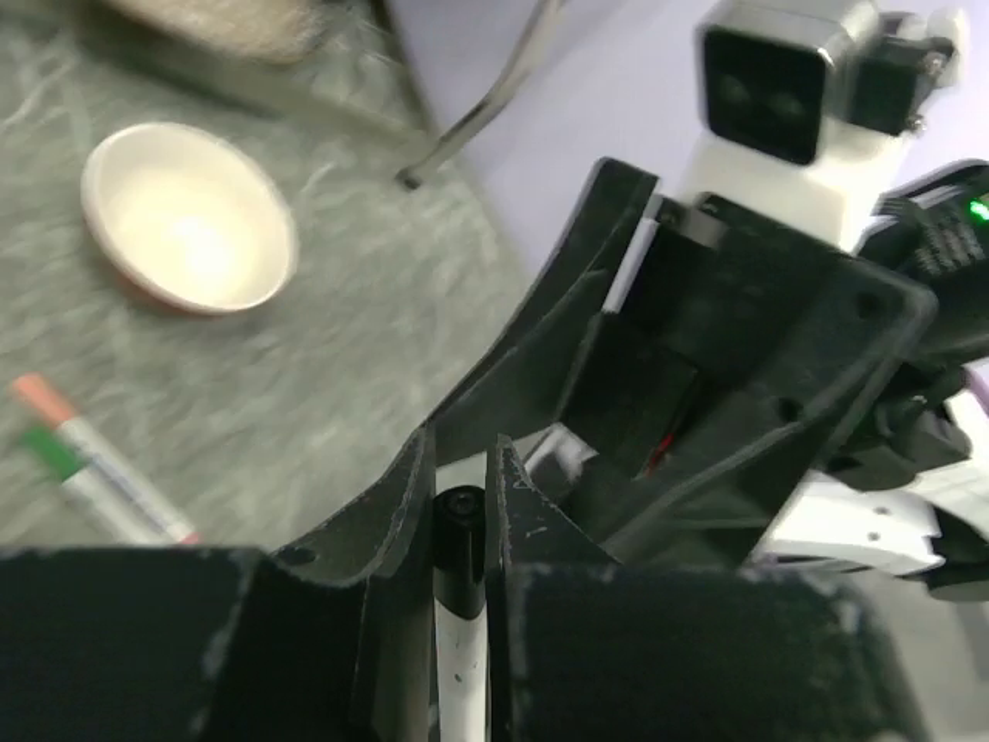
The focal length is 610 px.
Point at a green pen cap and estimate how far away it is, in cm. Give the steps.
Location: (39, 441)
Edges: (28, 428), (73, 473)
Span in pixels = sqrt((73 - 28)^2 + (473 - 428)^2) = 64 px
True span ≈ 3.1 cm
Distance = focal length * true span / span in pixels = 610 * 3.1 / 64 = 29.5 cm
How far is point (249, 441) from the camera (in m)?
0.387
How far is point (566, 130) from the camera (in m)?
0.669
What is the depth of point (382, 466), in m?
0.459
